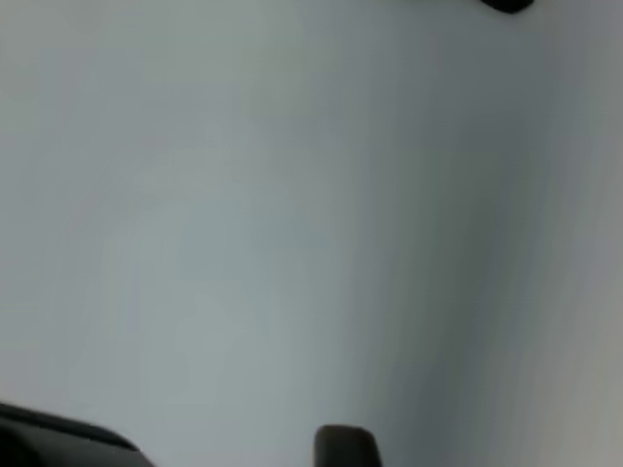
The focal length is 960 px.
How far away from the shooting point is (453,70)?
1.458ft

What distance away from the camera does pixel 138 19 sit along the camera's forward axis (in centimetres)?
43.3

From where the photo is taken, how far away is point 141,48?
0.437 metres

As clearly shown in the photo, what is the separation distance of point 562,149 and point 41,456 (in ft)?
0.975

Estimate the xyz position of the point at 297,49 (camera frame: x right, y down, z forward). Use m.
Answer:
(-0.007, -0.084, 0.439)

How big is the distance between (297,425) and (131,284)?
0.109 metres

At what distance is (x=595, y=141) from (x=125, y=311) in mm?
235

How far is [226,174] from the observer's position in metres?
0.452

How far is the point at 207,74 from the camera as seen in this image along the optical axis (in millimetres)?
441

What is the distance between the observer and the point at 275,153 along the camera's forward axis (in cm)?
45.0

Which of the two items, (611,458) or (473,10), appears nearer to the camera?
(473,10)

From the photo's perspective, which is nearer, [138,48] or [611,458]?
[138,48]

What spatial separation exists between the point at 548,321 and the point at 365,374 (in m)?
0.091

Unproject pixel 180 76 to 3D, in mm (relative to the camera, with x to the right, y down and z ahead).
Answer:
(-60, -73, 440)

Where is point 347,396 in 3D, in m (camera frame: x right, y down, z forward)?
(0.018, 0.081, 0.478)

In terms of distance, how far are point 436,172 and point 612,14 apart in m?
0.102

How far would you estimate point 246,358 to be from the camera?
1.550ft

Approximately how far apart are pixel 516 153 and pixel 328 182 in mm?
87

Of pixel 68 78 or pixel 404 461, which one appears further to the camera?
pixel 404 461

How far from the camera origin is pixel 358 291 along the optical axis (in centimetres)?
46.7

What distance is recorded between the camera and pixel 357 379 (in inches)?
18.76
